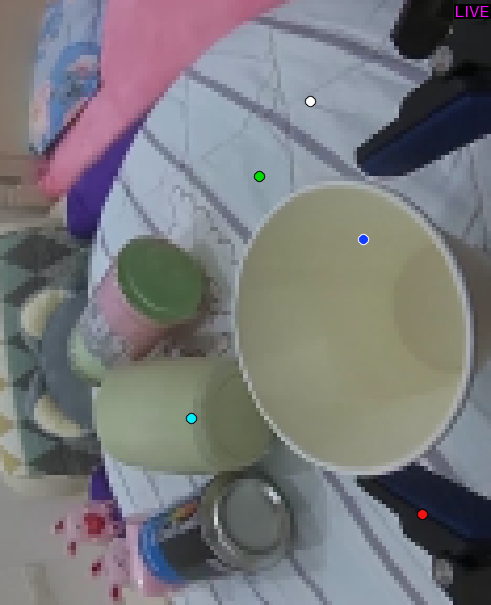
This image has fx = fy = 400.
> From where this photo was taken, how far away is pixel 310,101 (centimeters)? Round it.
20 cm
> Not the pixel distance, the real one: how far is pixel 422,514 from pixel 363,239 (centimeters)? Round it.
8 cm
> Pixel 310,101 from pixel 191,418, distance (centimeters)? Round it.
18 cm
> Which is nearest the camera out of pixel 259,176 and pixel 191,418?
pixel 191,418
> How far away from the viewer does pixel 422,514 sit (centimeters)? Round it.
8 cm
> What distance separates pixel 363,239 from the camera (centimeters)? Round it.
12 cm
